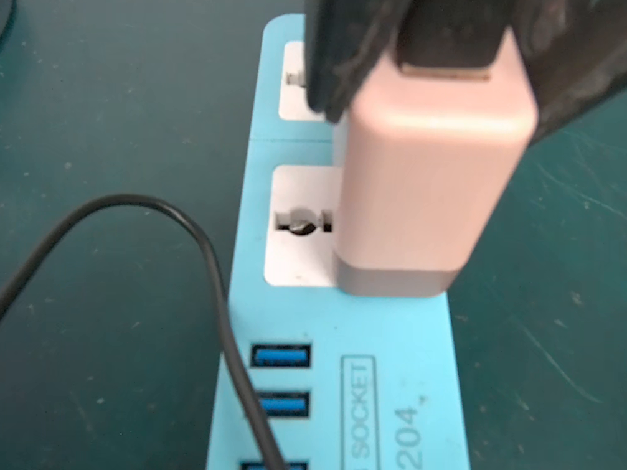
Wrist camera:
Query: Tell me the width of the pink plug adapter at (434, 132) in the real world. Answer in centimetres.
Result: 2.7 centimetres
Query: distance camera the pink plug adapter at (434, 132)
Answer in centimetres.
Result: 5.7 centimetres
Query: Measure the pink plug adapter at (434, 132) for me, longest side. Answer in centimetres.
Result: 4.2 centimetres
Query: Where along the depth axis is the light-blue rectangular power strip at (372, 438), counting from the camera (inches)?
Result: 3.0 inches
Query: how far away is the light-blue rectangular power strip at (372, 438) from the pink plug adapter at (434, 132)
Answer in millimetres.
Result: 50 millimetres
